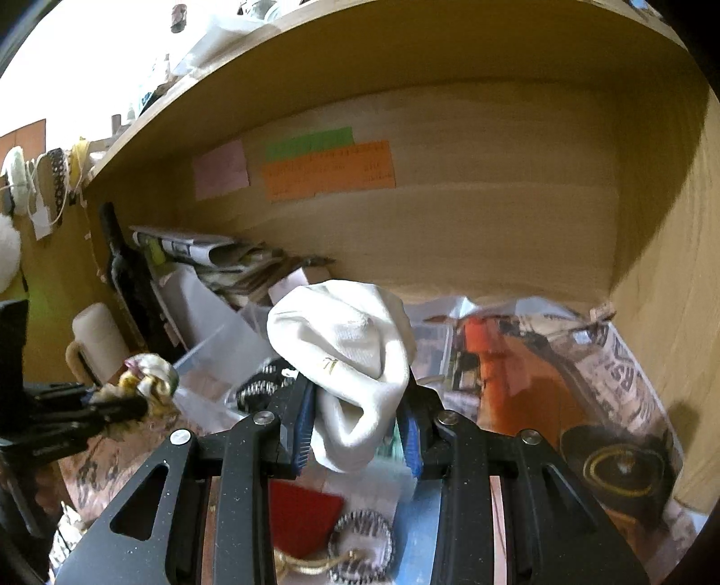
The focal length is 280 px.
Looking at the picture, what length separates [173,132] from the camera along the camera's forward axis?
0.754 ft

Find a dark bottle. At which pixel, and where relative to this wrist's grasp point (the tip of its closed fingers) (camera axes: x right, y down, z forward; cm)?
(131, 279), offset (-31.8, -6.3, 17.3)

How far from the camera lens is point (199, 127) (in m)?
0.252

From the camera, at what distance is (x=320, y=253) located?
0.423 m

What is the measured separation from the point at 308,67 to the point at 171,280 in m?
0.330

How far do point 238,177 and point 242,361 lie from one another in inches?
11.81

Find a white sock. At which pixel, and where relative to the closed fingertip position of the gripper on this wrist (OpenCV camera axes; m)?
(347,347), offset (-0.003, -0.019, -0.030)

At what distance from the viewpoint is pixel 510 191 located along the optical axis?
0.280m

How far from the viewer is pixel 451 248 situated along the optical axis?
13.61 inches

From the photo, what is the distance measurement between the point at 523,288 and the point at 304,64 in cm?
36.3

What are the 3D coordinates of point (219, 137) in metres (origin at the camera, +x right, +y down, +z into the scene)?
(-0.212, -0.255, 0.349)

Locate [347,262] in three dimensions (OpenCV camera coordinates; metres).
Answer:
(-0.009, -0.054, 0.414)

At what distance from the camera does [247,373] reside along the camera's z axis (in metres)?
0.330

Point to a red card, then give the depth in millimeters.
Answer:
[304, 513], 166 millimeters

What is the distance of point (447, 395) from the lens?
0.881 feet

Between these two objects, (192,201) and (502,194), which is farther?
(192,201)

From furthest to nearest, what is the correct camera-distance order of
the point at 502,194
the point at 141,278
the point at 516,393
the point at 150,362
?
the point at 141,278 → the point at 502,194 → the point at 516,393 → the point at 150,362

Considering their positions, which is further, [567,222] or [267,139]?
[267,139]

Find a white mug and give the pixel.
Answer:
(97, 342)

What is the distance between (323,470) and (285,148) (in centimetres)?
40.5

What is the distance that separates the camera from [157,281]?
33.5 cm
